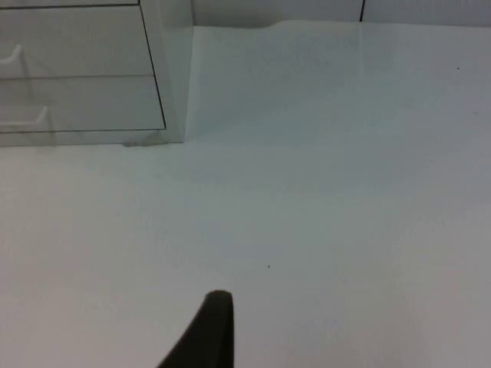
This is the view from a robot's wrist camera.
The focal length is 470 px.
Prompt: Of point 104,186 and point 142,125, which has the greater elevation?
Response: point 142,125

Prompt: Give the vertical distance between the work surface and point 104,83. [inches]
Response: about 3 inches

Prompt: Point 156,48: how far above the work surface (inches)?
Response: about 5 inches

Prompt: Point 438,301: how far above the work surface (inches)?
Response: about 0 inches

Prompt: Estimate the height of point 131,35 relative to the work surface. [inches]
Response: about 6 inches

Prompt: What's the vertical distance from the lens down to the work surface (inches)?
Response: about 15 inches

